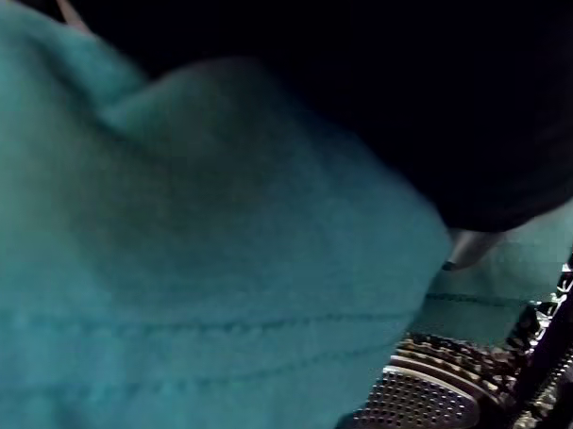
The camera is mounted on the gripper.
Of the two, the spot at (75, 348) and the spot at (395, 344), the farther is the spot at (395, 344).
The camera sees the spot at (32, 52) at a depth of 0.060m.
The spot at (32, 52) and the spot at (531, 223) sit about 0.154m from each other.
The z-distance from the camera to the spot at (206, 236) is 0.062m.
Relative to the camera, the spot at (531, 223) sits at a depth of 0.104m.
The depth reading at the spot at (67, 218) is 0.057m.
